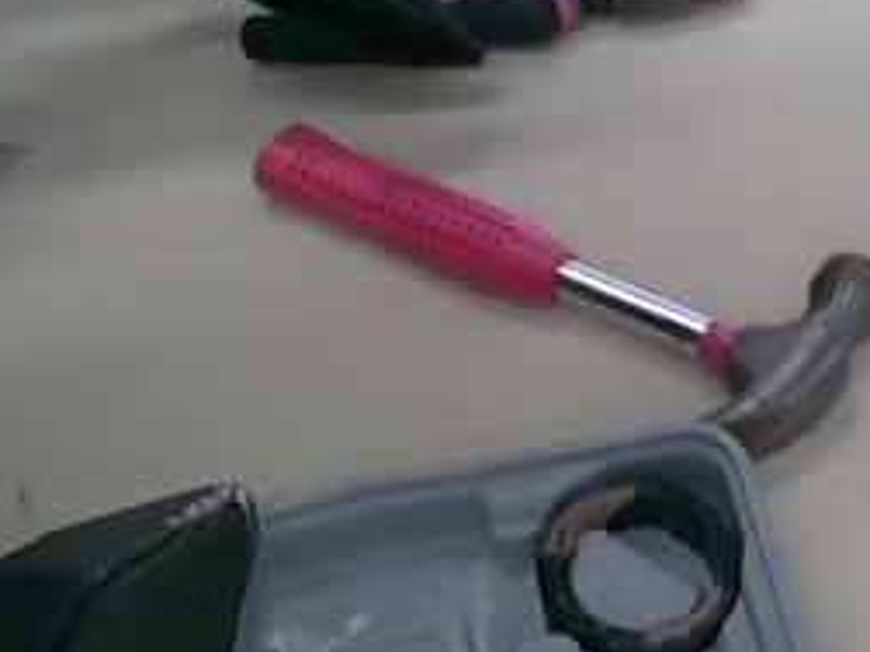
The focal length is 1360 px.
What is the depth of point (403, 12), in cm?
39.7
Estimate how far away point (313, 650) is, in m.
0.29
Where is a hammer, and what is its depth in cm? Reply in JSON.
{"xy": [781, 372], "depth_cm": 31.7}
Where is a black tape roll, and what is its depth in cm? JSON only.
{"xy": [615, 504], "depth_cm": 29.8}
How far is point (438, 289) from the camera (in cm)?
36.4
